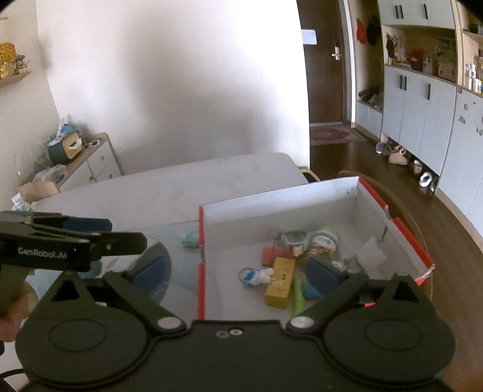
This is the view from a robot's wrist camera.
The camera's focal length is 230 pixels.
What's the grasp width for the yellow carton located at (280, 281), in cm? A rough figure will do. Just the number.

3

